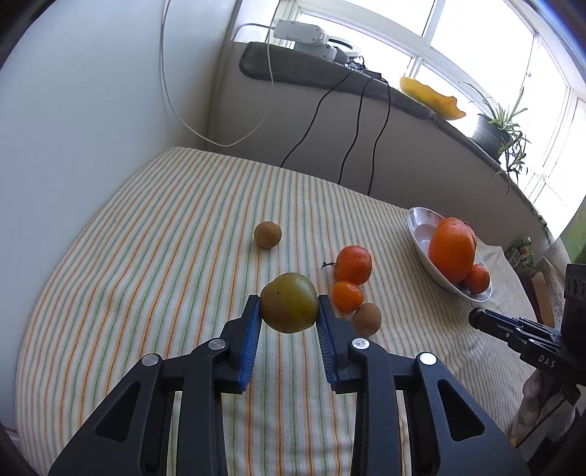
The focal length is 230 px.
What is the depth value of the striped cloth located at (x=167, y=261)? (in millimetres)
164 mm
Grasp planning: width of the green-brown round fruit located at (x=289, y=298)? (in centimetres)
2.8 cm
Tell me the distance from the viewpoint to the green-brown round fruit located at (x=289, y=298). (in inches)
4.1 in
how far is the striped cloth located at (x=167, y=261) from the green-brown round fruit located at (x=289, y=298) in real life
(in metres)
0.117 m
